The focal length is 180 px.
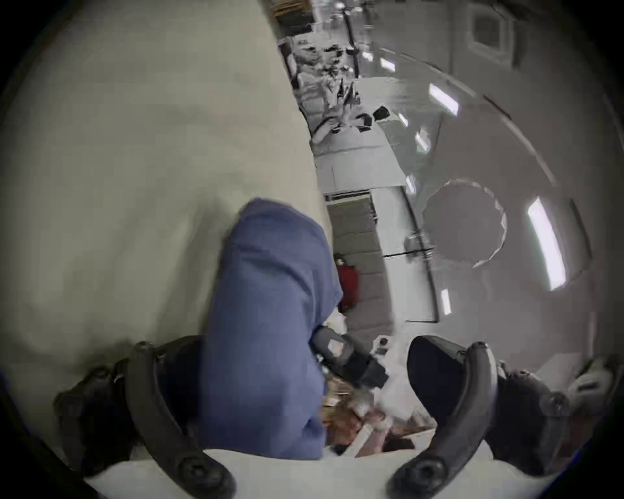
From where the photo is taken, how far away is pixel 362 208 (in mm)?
1402

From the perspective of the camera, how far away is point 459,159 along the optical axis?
4234mm

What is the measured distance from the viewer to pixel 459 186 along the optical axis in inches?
53.49

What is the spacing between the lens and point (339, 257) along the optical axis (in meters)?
1.189

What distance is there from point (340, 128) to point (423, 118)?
5.899 m

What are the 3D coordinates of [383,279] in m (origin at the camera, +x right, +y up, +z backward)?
(0.457, -0.186, -1.115)

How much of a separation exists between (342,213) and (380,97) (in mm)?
5504

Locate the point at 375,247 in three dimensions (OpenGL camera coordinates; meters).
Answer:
(0.438, 0.021, -1.228)

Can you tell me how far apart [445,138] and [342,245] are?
22.442ft

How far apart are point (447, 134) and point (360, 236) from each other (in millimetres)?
6627

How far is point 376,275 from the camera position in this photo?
1130 mm

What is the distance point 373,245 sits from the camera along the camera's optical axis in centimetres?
123.5

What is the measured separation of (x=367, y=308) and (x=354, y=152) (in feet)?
10.210

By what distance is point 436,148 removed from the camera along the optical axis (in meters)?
5.363

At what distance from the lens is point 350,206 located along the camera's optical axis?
1.427m

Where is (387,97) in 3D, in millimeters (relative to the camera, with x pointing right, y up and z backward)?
(2325, 4711, -4124)

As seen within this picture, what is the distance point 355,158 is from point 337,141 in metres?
0.617

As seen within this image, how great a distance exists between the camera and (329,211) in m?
1.434
